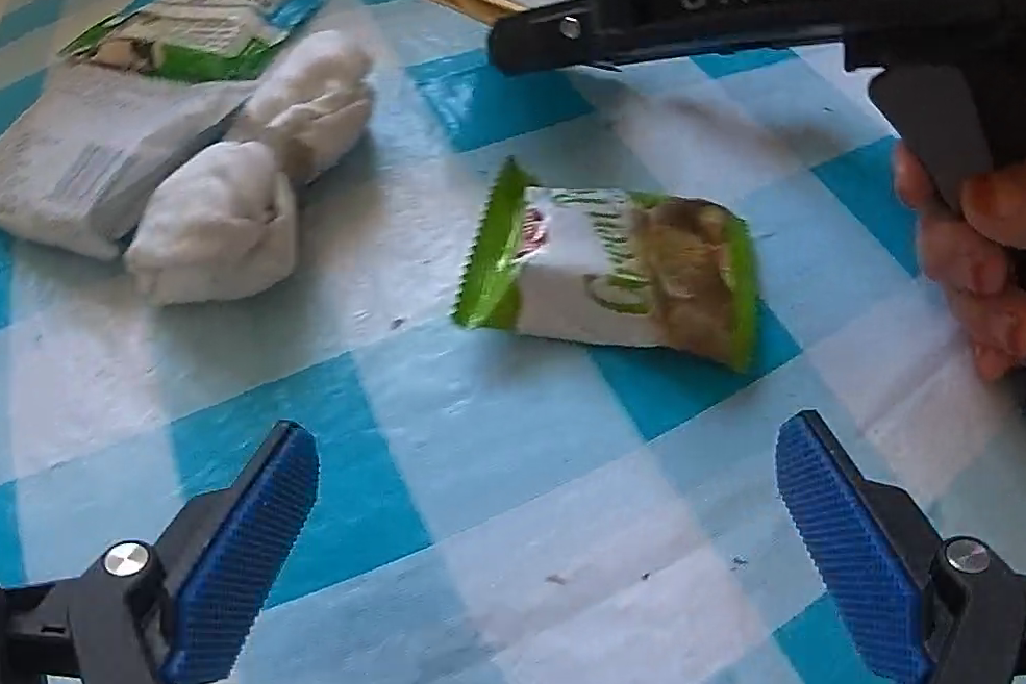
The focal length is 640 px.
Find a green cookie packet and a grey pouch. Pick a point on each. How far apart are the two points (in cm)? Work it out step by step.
Green cookie packet: at (619, 266), depth ≈ 16.0 cm
Grey pouch: at (77, 156), depth ≈ 17.4 cm
Offset in the image plane ≈ 18.1 cm
Depth offset = 17.4 − 16.0 = 1.4 cm
Straight-line distance = √(offset in the image plane² + depth offset²) = √(18.1² + 1.4²) = 18.2 cm
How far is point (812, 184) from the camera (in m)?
0.213
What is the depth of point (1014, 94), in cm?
12.0
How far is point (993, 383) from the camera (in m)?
0.164
